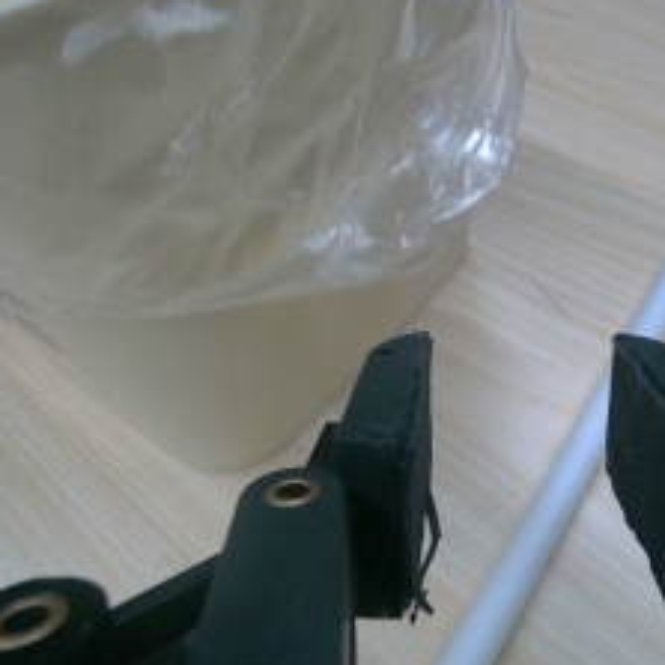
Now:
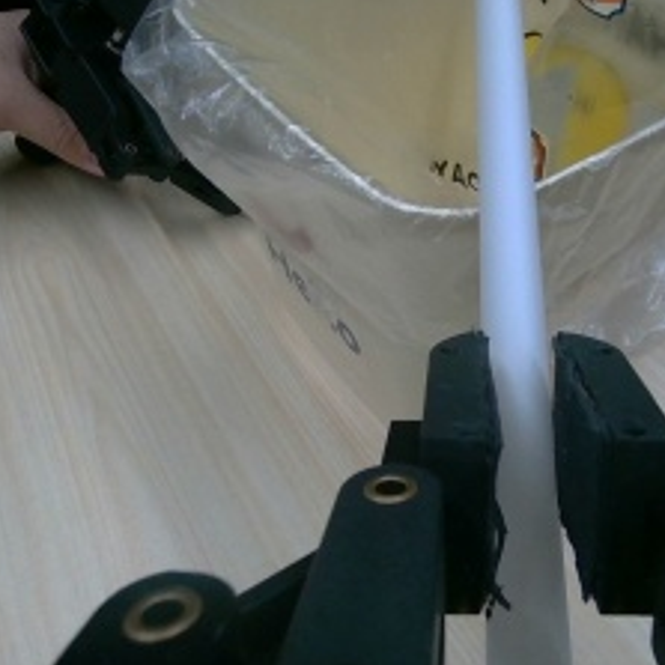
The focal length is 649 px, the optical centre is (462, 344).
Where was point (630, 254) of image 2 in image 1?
[386, 127]
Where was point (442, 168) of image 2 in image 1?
hidden
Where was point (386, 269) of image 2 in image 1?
out of view
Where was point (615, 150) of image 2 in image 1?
out of view
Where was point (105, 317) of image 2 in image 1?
out of view
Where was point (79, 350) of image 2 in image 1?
out of view
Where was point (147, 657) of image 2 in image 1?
on the gripper
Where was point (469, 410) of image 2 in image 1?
on the gripper
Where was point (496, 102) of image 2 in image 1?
out of view
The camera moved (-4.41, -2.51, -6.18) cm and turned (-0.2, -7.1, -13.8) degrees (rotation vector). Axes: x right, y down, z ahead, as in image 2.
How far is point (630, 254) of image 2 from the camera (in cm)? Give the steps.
In image 1: (386, 127)
Lens distortion: small
Corrected for the turn = (386, 127) rotated by (0.2, 7.1, 13.8) degrees = (520, 123)
Parallax in y = 123 - 254 = -131 px
Pixels from centre = 123 - 344 = -221 px
Depth = (focal length · move down - pixels from centre · move ahead) / parallax = (649 · (-2.51) - (-221) · (-6.18)) / (-131) = (-1628.99 - 1365.78) / (-131) = -2994.77 / (-131) = 22.9 cm
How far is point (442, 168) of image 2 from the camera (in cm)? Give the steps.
In image 1: hidden, so can't triangulate
Depth ≈ 35.1 cm
